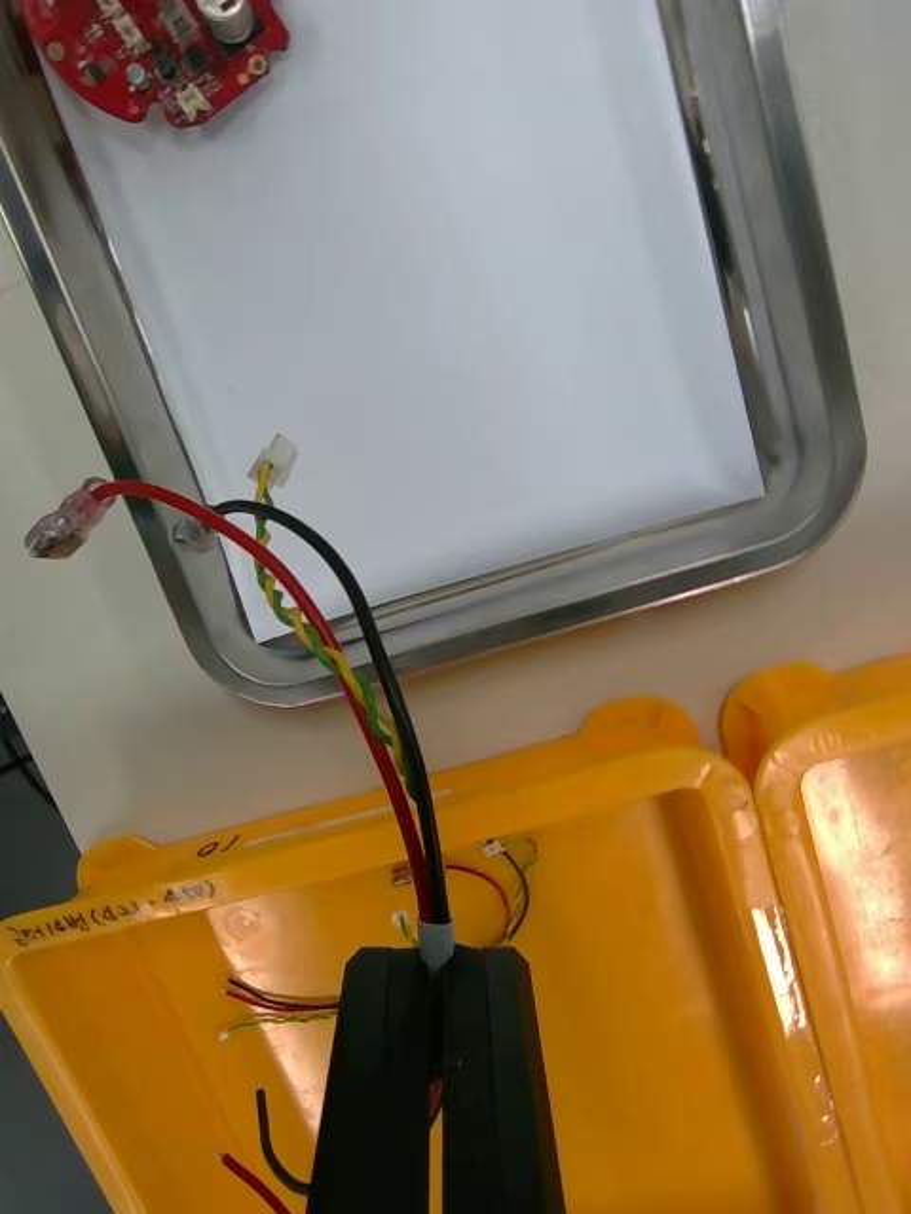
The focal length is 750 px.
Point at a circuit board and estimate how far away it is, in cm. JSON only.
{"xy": [164, 57], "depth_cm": 25.1}
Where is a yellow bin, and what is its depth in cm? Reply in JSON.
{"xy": [665, 892], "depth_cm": 33.3}
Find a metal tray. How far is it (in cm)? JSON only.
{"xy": [807, 397], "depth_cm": 25.7}
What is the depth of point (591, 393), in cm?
28.1
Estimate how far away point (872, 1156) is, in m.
0.283
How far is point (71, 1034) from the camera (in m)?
0.315
